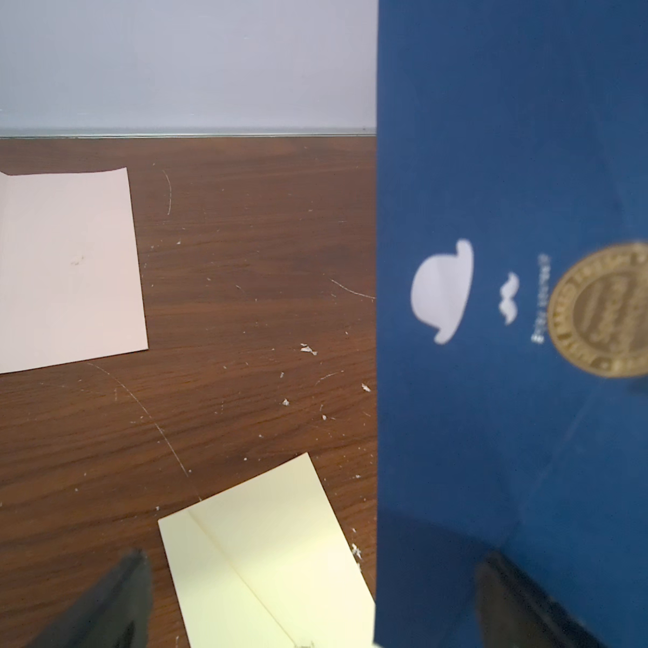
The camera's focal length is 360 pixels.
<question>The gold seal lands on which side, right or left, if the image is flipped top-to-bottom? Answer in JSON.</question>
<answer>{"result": "right"}</answer>
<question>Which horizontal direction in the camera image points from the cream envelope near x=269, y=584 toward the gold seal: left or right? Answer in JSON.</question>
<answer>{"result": "right"}</answer>
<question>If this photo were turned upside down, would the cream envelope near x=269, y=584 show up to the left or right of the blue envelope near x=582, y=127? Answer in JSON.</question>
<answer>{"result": "right"}</answer>
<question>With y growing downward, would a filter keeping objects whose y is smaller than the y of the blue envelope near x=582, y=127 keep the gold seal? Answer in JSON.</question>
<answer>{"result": "no"}</answer>
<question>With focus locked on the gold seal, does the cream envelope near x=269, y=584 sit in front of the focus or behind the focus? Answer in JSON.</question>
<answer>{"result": "behind the focus"}</answer>
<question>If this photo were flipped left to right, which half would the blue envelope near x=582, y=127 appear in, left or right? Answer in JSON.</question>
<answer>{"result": "left"}</answer>
